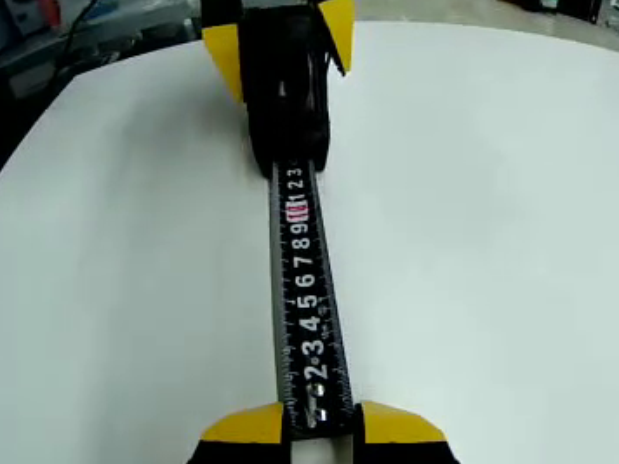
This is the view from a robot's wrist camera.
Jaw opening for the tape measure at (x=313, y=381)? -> 0.023 m
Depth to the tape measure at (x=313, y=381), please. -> 0.122 m
